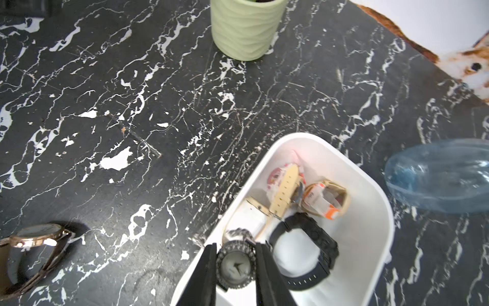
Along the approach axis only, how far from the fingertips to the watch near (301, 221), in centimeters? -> 9.6
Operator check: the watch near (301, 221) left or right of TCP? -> right
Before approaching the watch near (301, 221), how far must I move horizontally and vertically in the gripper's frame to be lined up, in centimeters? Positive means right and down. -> [7.3, 7.8]
